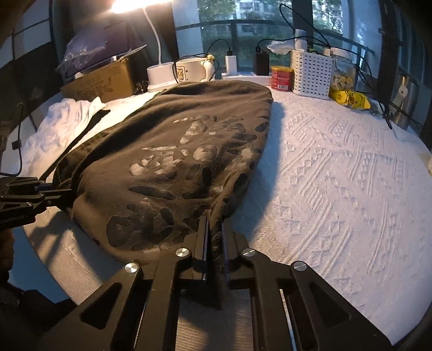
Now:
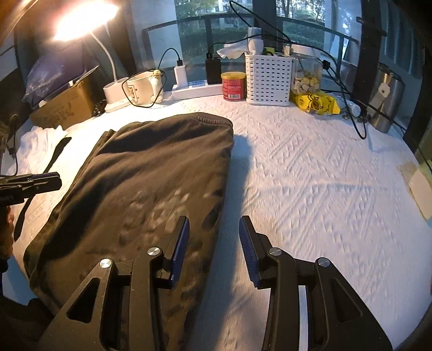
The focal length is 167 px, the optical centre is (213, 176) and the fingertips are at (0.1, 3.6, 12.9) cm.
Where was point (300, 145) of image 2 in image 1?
[347, 126]
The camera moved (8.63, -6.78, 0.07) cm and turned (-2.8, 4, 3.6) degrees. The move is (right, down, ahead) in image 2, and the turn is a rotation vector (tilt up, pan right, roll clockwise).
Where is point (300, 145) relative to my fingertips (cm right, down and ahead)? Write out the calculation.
In image 1: (347, 126)
Lens distortion: too large to triangulate
Depth by eye ≈ 23.2 cm
Right of the camera ≈ 13.5 cm
Down from the camera ≈ -4.9 cm
Offset = (right, down, depth) − fingertips = (13.5, -4.9, 23.2) − (0.1, 3.6, 12.9) = (13.4, -8.5, 10.3) cm
Between the fingers? no
